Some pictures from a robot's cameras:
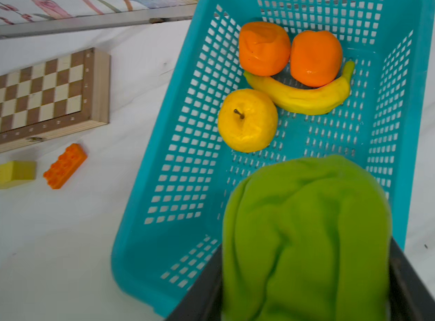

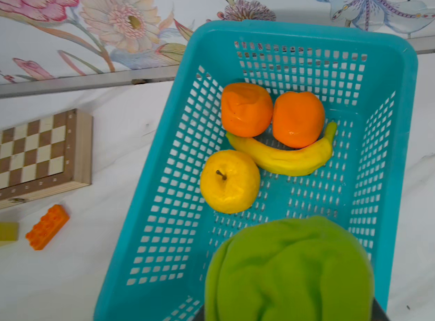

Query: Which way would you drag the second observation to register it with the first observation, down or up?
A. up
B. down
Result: A.
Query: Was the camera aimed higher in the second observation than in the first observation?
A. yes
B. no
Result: A.
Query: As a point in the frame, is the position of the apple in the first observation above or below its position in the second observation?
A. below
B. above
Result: B.
